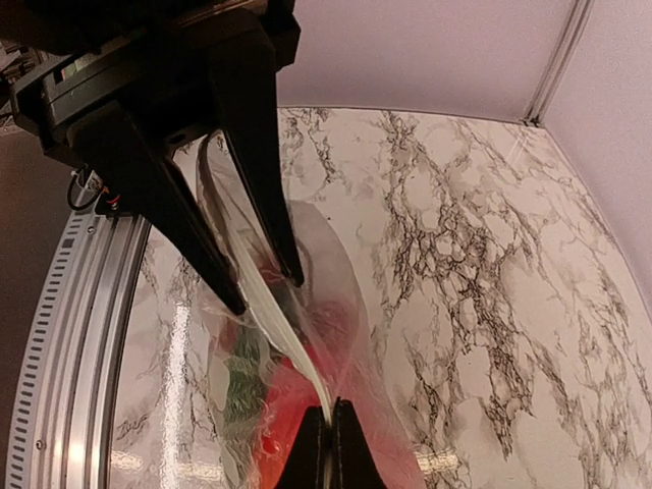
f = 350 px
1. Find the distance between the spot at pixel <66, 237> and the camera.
approx. 391 millimetres
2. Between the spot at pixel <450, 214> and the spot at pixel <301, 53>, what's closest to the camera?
the spot at pixel <450, 214>
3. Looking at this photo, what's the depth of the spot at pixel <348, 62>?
approx. 579 millimetres
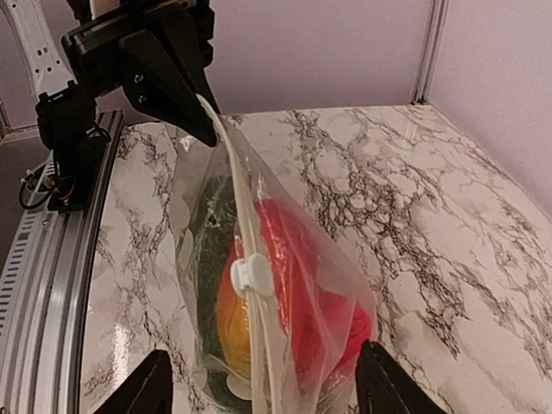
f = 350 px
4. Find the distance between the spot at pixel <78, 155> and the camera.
approx. 475 millimetres
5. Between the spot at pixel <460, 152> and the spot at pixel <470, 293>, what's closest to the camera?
the spot at pixel <470, 293>
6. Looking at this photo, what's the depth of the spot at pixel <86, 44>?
approx. 160 millimetres
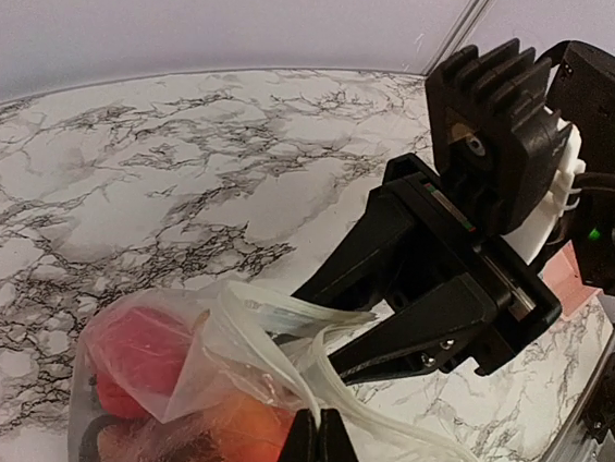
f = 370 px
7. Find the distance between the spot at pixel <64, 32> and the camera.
approx. 358 millimetres
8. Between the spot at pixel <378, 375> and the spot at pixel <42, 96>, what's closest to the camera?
the spot at pixel <378, 375>
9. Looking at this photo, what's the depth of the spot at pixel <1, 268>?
approx. 263 millimetres
